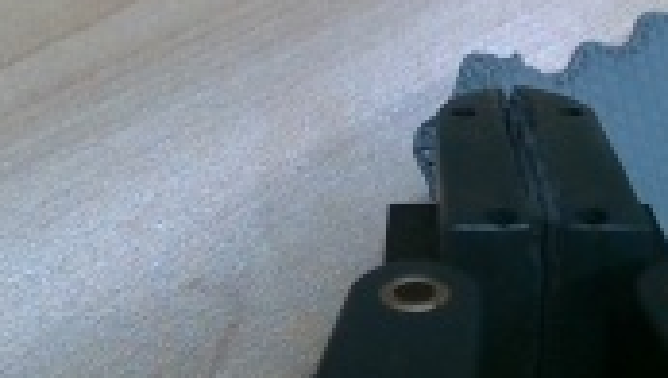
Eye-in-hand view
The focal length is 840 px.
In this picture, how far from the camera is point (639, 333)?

Approximately 7.1 cm

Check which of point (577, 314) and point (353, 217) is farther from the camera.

Point (353, 217)

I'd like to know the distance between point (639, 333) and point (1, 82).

Approximately 10.4 cm

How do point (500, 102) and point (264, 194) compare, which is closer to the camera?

Point (500, 102)

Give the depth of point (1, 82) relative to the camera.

Approximately 13.4 cm

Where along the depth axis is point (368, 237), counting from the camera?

Approximately 12.9 cm

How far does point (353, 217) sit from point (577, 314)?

Approximately 5.5 cm

